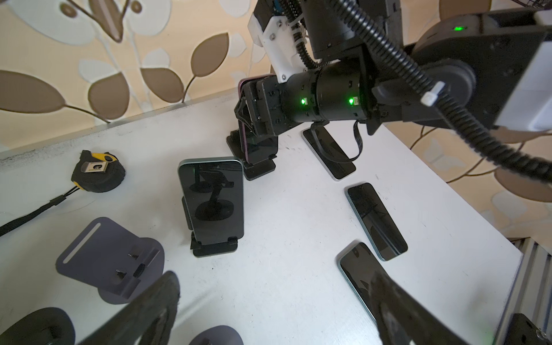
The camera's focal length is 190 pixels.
Looking at this photo, what's the depth of pixel (398,147)? Answer: 54.0 cm.
Which one is deeper in the image, pixel (247,299) or pixel (323,255)? Answer: Pixel (323,255).
If I'm looking through this camera, how far away is pixel (353,72)? Answer: 17.1 cm.
